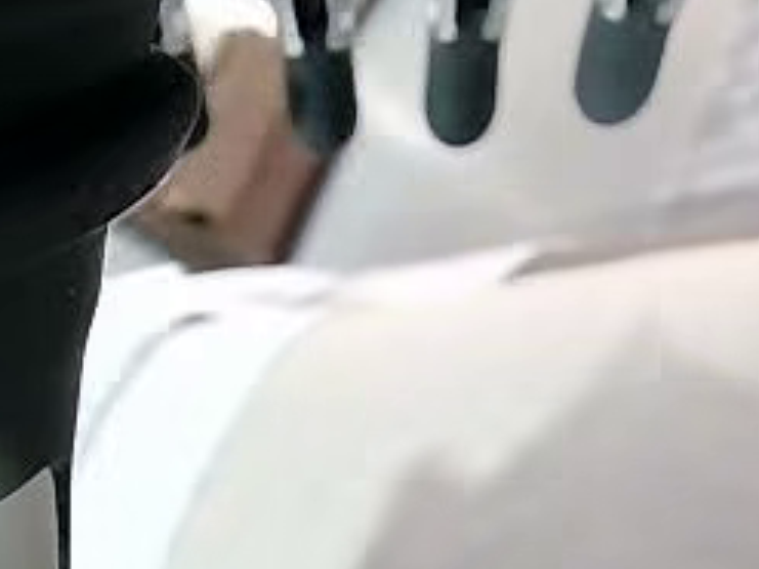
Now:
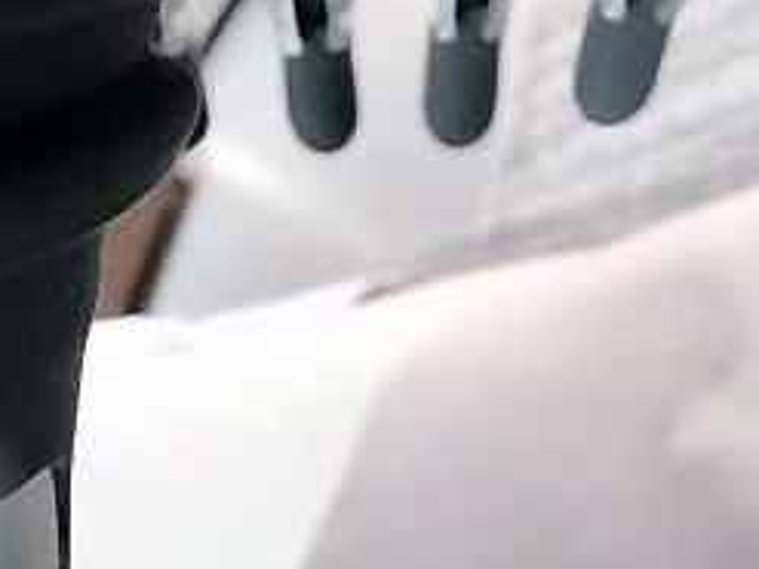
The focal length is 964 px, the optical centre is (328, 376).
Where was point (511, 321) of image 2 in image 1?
[719, 301]
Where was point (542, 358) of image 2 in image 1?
[753, 344]
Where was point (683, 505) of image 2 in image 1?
out of view
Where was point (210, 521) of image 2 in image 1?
[371, 474]
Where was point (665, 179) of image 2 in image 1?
out of view
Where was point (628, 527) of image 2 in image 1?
out of view
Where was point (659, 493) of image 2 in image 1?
out of view
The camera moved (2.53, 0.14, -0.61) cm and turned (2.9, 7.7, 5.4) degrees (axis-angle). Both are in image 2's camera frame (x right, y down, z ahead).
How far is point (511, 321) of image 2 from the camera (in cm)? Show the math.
Same point in image 1: (719, 301)
Lens distortion: small
Corrected for the turn = (719, 301) rotated by (-2.9, -7.7, -5.4) degrees = (568, 323)
Shift in x = 568 - 511 = 57 px
Pixels from centre = 568 - 328 = 240 px
Depth = (focal length * move right - pixels from centre * move ahead) / shift = (964 * 2.53 - 240 * (-0.61)) / 57 = (2438.92 - (-146.4)) / 57 = 2585.32 / 57 = 45.4 cm
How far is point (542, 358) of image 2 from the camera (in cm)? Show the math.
Same point in image 1: (753, 344)
Lens distortion: small
Corrected for the turn = (753, 344) rotated by (-2.9, -7.7, -5.4) degrees = (603, 361)
Shift in x = 603 - 542 = 61 px
Pixels from centre = 603 - 328 = 275 px
Depth = (focal length * move right - pixels from centre * move ahead) / shift = (964 * 2.53 - 275 * (-0.61)) / 61 = (2438.92 - (-167.75)) / 61 = 2606.67 / 61 = 42.7 cm
